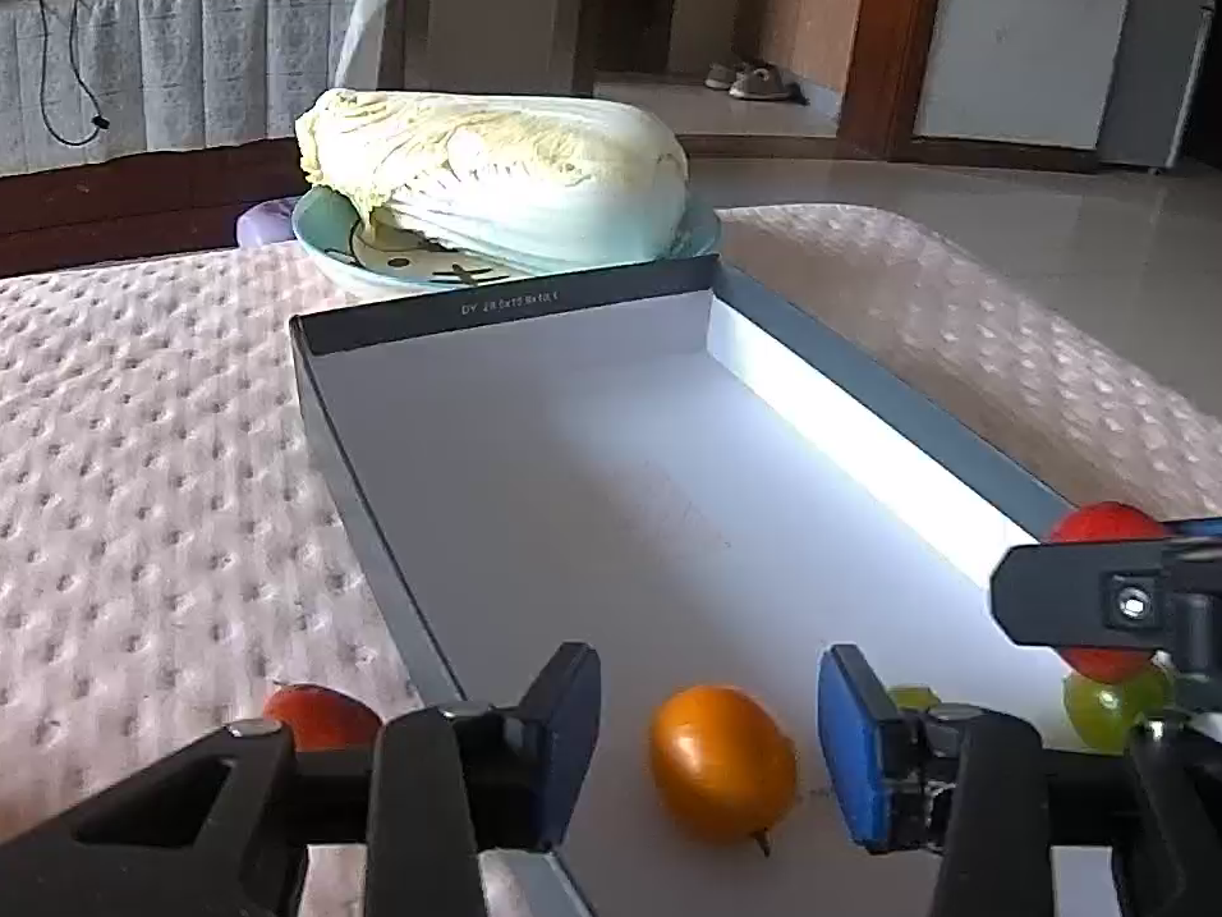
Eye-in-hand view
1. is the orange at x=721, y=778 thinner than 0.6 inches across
No.
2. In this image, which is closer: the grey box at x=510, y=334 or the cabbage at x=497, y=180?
The grey box.
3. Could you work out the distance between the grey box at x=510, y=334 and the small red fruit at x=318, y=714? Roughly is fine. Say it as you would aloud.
Seven inches.
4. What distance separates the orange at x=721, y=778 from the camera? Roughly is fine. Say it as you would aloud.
Seven inches.
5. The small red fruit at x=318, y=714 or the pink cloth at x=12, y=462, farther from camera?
The pink cloth.
